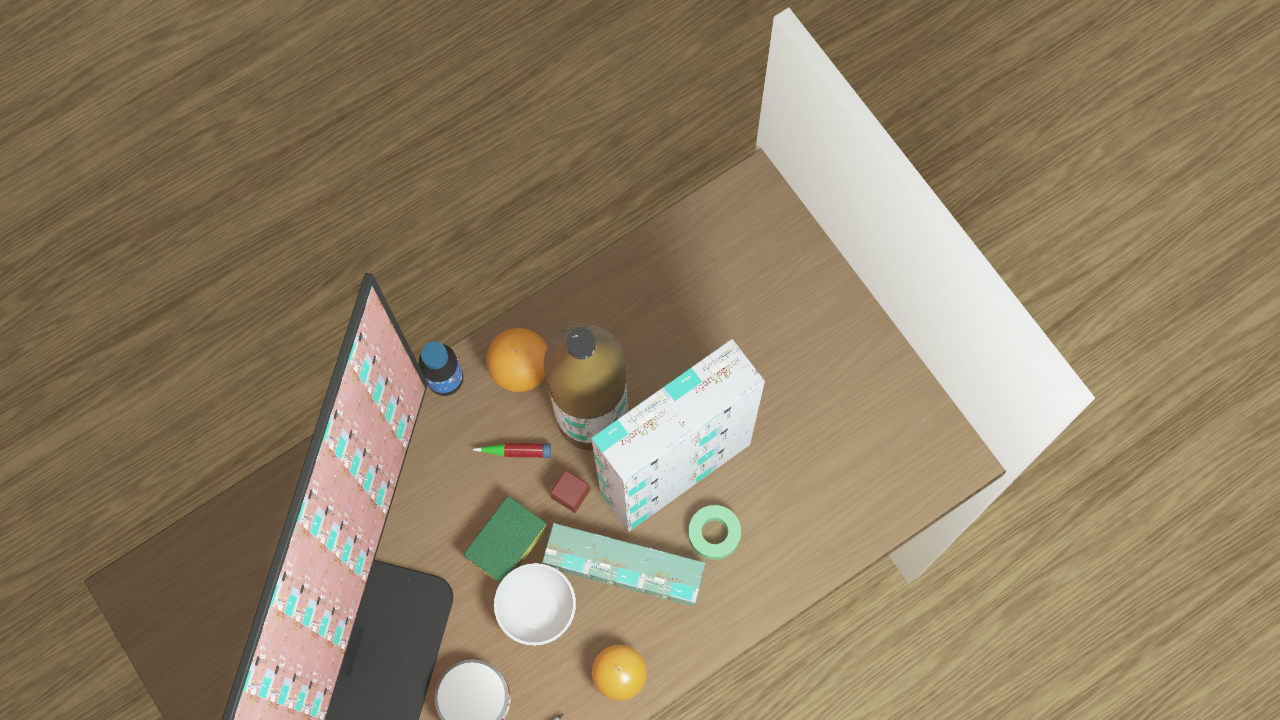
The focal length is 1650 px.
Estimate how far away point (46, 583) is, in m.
2.818
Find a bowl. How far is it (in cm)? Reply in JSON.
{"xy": [534, 604], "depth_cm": 194.6}
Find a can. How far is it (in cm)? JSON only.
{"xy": [472, 692], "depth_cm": 188.7}
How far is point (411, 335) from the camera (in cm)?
293.5
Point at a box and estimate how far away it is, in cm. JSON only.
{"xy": [678, 435], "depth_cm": 170.6}
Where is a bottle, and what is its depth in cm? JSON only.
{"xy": [441, 368], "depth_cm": 194.0}
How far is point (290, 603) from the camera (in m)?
1.530
